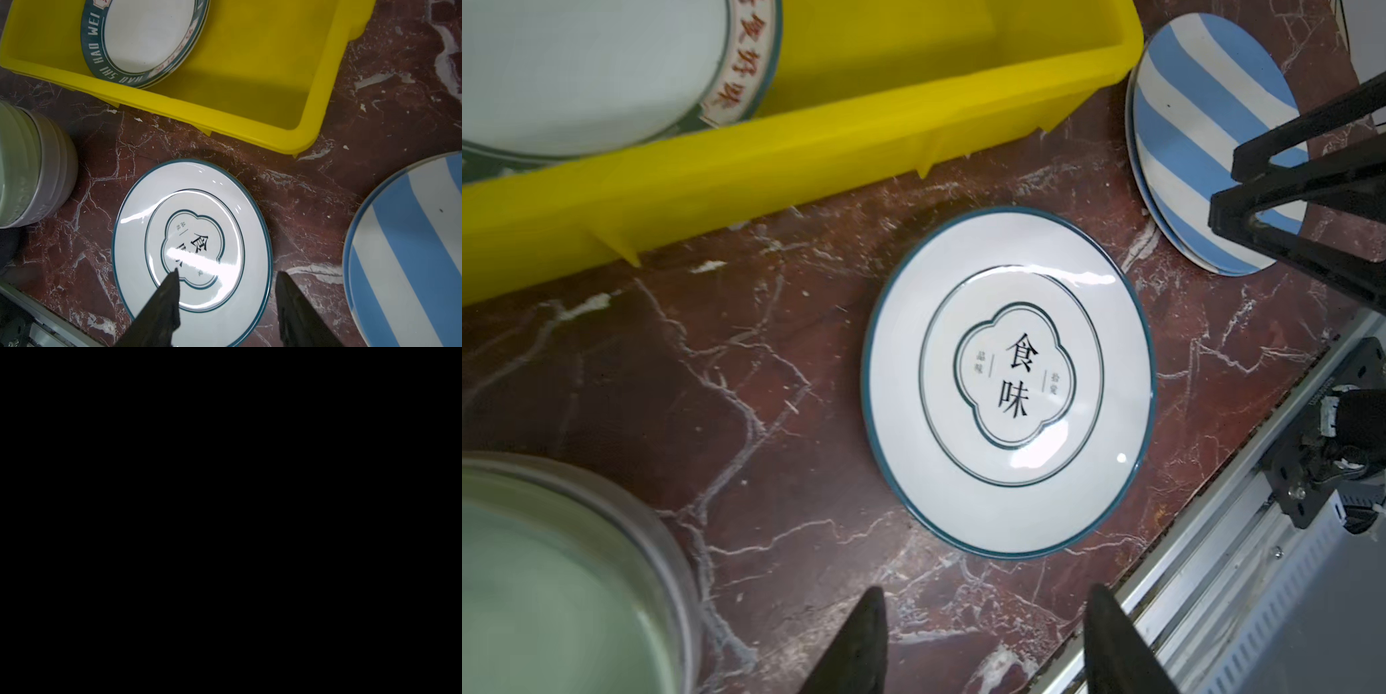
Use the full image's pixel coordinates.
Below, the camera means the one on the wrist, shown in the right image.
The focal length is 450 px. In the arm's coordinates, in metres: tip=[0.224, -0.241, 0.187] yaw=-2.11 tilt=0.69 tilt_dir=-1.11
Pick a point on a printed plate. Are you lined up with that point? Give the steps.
Printed plate: at (1009, 378)
Spot straight below the gripper: (852, 477)
Offset right in the image: about 0.096 m
Offset up in the image: about 0.053 m
Image right, in the arm's axes = (cos(yaw), sin(yaw)) = (cos(-2.11), sin(-2.11)) = (-0.513, -0.858)
Image up, in the arm's axes = (-sin(yaw), cos(yaw)) = (0.858, -0.513)
Move = offset right * image right + offset up * image up = 0.096 * (-0.513, -0.858) + 0.053 * (0.858, -0.513) = (-0.004, -0.110) m
Target = tip + move = (0.224, -0.241) + (-0.004, -0.110) = (0.220, -0.351) m
Distance to move = sqrt((-0.004)^2 + (-0.110)^2) = 0.110 m
Lined up (within 0.02 m)? 0.110 >= 0.02, so no
